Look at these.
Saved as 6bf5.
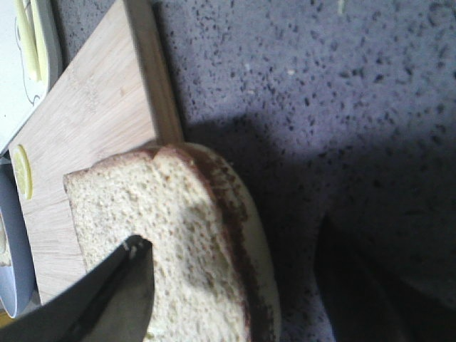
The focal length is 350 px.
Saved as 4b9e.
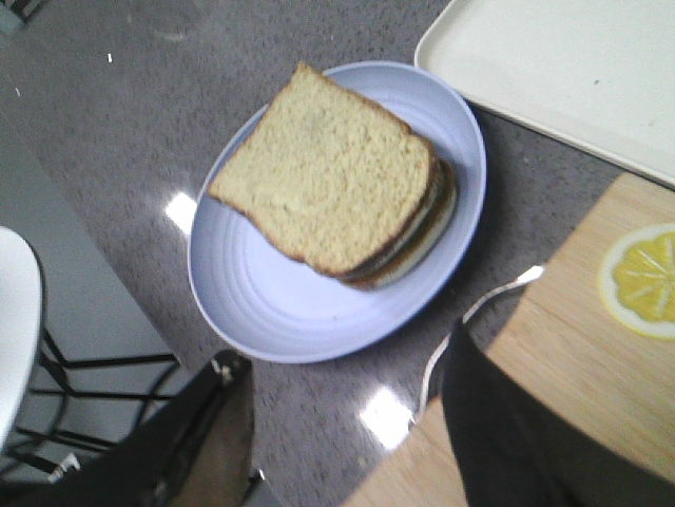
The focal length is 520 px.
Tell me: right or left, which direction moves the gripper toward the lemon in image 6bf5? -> left
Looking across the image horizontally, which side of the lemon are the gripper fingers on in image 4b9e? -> left
